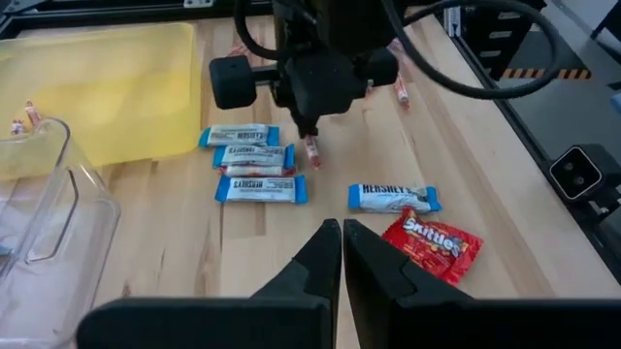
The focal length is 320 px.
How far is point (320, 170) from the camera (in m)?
0.360
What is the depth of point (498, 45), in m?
0.662
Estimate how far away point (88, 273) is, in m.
0.289
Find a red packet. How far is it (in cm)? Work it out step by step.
Pixel: (432, 243)
Edges: (394, 223), (471, 264)
Size in pixels = sqrt((471 - 394)^2 + (264 - 223)^2) = 87 px
Real size ≈ 7.7 cm
Depth = focal length * real size / size in pixels = 320 * 7.7 / 87 = 28.3 cm
